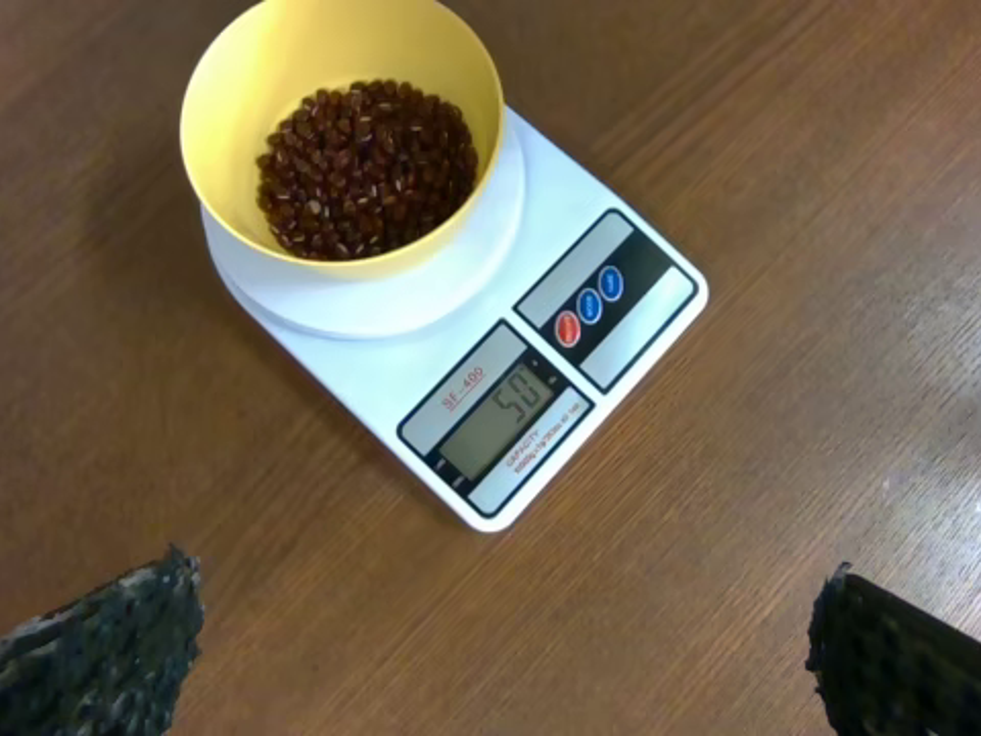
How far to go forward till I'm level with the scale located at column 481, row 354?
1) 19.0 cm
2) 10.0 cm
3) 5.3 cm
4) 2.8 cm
1
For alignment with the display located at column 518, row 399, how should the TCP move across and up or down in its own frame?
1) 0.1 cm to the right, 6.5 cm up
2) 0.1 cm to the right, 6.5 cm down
2
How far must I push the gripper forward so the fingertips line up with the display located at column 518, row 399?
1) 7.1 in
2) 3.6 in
1
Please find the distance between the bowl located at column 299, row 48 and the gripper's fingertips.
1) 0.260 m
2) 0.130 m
1
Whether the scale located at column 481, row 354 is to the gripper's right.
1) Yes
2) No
2
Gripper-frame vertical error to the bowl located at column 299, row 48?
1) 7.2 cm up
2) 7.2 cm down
1
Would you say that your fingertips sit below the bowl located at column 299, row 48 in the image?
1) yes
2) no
1
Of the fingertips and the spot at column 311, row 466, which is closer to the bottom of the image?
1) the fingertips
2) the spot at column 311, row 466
1
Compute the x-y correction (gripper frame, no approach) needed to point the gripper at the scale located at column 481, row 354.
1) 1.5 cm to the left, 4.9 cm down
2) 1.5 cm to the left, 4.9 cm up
1
